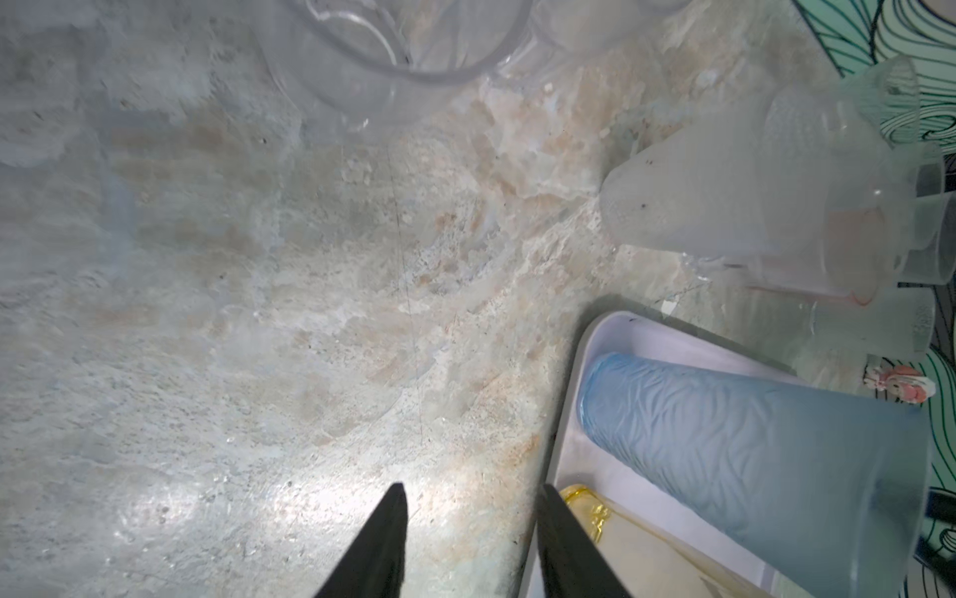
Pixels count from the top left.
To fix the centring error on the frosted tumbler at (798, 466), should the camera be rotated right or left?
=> right
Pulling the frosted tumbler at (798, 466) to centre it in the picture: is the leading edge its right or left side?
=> left
